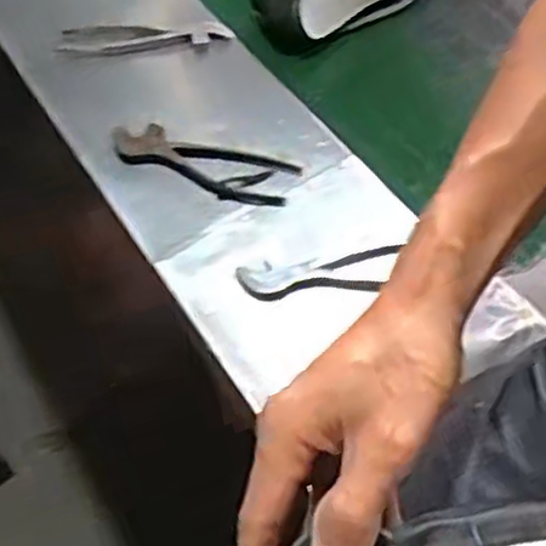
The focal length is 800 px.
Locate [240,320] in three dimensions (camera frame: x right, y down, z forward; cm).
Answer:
(-2.5, 3.8, 70.6)

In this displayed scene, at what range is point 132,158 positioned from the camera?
2.696ft

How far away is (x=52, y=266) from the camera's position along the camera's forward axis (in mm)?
1503

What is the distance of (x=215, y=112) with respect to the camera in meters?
0.841

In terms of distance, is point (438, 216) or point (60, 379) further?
point (60, 379)

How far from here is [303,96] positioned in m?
0.890

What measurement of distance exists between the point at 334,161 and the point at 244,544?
0.486m

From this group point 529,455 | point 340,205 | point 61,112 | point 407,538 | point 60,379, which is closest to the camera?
point 407,538

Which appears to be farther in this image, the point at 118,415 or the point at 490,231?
the point at 118,415

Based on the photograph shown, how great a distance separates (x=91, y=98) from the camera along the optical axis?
863 millimetres

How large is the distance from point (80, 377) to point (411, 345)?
114.8 cm

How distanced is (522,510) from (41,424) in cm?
111.6

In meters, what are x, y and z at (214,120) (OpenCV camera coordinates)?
(-0.061, -0.160, 0.835)

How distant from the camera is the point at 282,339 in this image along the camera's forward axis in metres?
0.703

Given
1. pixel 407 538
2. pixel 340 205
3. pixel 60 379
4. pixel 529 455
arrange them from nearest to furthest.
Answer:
1. pixel 407 538
2. pixel 529 455
3. pixel 340 205
4. pixel 60 379

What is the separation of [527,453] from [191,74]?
1.919 feet

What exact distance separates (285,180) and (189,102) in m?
0.152

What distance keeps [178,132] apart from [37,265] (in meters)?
0.757

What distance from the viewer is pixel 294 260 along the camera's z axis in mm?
716

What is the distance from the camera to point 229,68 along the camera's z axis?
2.884 feet

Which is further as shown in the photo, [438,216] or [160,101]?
[160,101]

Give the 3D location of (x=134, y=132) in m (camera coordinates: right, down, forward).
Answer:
(-0.142, -0.147, 0.842)

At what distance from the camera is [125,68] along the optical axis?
89.1 centimetres
